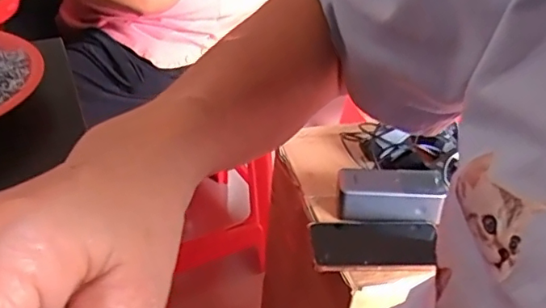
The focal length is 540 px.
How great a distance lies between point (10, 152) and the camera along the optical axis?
36.7cm

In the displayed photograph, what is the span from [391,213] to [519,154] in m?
0.487

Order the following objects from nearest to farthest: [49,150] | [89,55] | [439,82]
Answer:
1. [439,82]
2. [49,150]
3. [89,55]

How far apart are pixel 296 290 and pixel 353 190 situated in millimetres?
208

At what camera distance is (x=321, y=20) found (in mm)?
331

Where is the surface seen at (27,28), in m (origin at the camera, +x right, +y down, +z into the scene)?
(-0.455, -0.232, 0.964)

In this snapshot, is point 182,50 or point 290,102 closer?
point 290,102

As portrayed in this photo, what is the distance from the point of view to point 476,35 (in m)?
0.273

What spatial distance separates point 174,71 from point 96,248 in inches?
29.40

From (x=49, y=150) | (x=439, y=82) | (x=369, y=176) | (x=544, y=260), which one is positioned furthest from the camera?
(x=369, y=176)

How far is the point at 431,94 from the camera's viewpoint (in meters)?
0.316

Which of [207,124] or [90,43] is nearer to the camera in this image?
[207,124]

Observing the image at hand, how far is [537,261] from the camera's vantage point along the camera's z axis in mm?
208

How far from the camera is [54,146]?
0.393 metres

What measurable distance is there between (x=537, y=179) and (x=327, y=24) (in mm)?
160

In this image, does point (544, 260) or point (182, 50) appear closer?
point (544, 260)

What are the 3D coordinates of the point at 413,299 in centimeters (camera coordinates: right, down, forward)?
(9.5, 9.9, 38.6)

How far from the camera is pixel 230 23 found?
89.1 cm

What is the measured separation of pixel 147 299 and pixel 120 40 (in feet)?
2.552

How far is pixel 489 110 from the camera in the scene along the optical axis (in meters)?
0.243

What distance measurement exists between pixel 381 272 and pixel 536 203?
446mm

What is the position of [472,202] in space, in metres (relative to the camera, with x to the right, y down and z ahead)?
(0.081, 0.020, 0.235)

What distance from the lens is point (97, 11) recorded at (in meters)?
0.876
